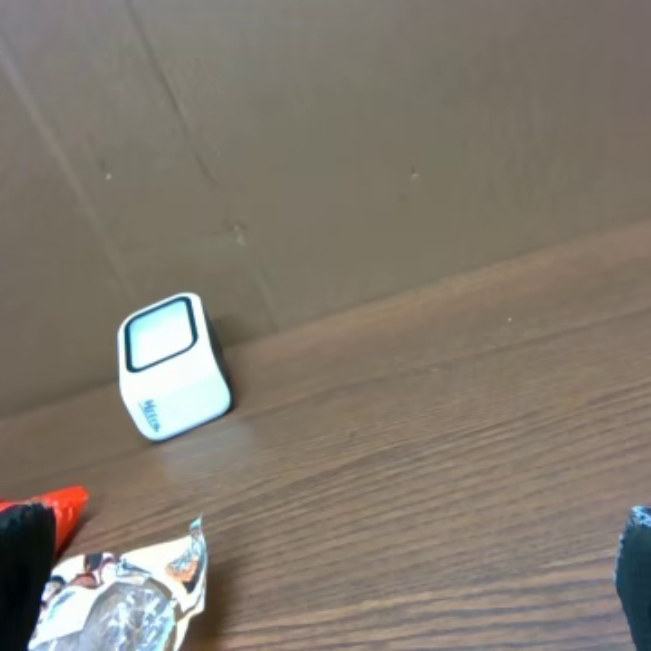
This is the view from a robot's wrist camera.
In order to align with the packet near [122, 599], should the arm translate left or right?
left

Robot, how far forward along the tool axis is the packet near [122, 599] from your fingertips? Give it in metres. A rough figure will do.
0.16

